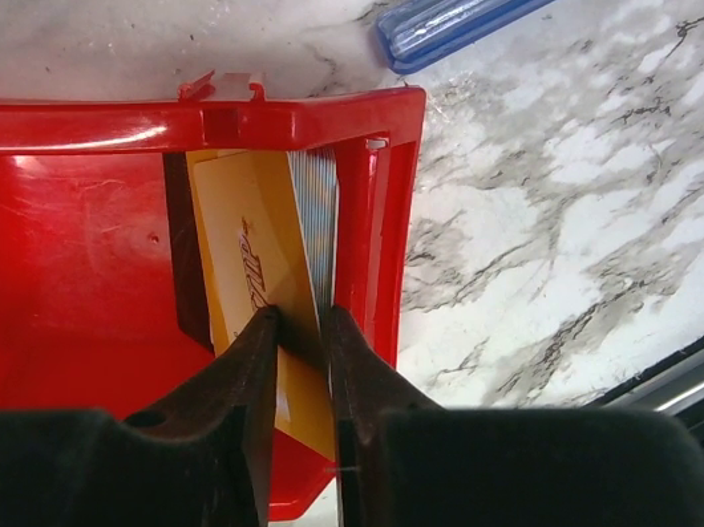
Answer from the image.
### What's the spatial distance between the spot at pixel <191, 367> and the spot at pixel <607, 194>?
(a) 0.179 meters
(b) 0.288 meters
a

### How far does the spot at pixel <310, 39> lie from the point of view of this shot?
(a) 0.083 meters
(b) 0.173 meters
b

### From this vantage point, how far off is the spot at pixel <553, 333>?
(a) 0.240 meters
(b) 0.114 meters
a

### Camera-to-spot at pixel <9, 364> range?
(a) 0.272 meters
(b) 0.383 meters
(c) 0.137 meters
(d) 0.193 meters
d

